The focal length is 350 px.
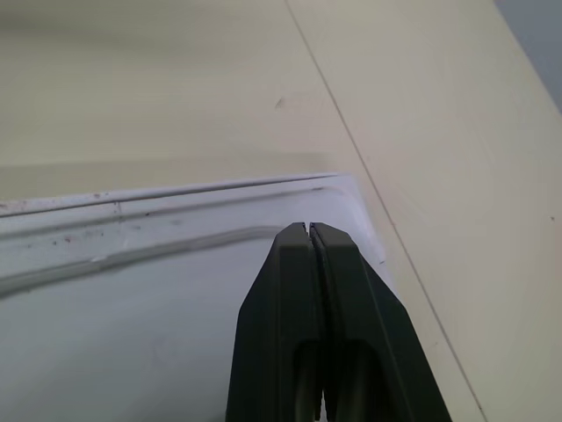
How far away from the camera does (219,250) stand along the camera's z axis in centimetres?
10.3

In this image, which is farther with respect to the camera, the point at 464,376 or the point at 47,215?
the point at 464,376

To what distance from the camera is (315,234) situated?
83 millimetres

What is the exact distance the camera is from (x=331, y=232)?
82 mm

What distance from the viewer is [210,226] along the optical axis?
0.10 m

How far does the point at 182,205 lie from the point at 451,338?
161mm

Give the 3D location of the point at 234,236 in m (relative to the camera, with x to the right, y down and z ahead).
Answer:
(-0.013, 0.008, 0.107)

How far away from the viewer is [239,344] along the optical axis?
0.06m

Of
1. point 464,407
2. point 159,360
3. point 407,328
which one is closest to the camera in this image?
point 407,328

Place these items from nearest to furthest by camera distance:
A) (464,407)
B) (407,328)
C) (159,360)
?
1. (407,328)
2. (159,360)
3. (464,407)

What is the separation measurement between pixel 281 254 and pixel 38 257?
62 mm

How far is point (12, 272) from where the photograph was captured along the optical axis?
0.08m

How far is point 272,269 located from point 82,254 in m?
0.05

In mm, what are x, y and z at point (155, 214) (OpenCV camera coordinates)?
(-36, 1, 103)

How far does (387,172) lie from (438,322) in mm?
90

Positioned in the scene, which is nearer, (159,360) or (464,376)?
(159,360)

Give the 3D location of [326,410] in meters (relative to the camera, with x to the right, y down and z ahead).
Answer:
(0.010, 0.039, 0.067)

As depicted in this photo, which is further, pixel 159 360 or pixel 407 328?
pixel 159 360

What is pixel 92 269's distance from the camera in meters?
0.09

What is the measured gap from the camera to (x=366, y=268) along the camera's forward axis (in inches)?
2.82

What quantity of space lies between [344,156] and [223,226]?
0.11 metres

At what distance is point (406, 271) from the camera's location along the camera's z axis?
18.7cm
